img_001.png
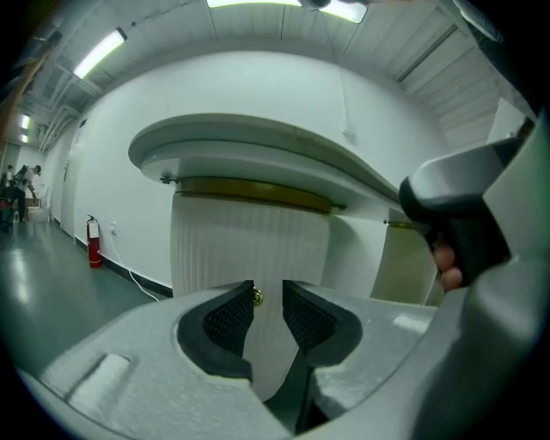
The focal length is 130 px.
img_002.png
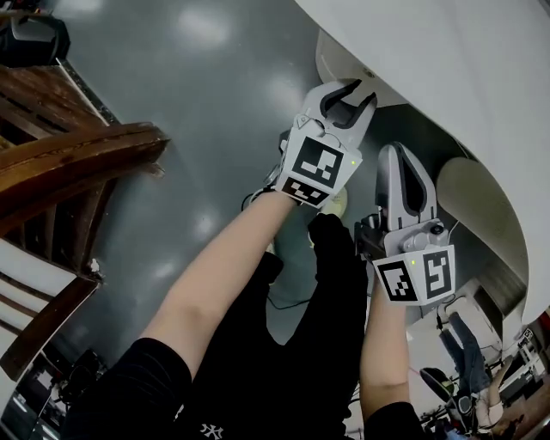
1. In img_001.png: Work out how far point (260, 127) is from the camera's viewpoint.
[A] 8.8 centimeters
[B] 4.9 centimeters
[A] 8.8 centimeters
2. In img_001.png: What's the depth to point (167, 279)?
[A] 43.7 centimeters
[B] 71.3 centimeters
[B] 71.3 centimeters
